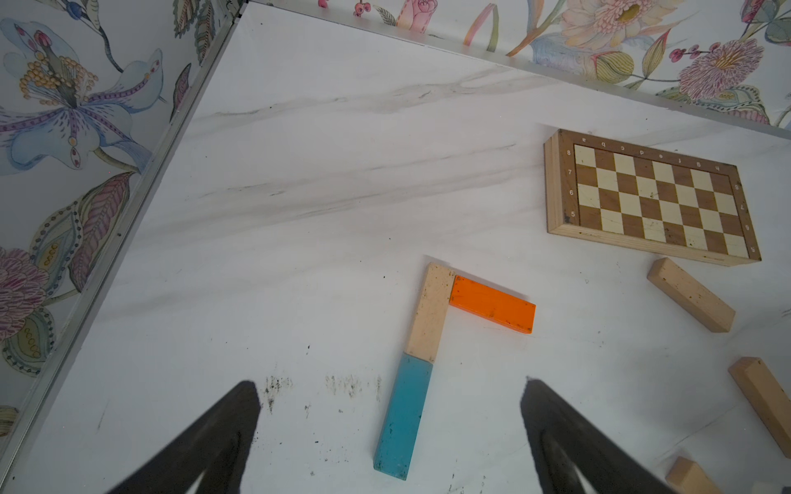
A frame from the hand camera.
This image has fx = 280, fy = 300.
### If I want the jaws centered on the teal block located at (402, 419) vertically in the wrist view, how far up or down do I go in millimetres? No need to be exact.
To bring the jaws onto the teal block located at (402, 419) vertically in the wrist view, the gripper should travel 155 mm down.

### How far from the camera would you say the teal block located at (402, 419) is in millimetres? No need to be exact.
From the lens, the teal block located at (402, 419) is about 245 mm away.

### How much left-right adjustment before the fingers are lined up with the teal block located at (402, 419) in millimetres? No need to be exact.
The left-right offset of the teal block located at (402, 419) with respect to the end effector is 10 mm to the right.

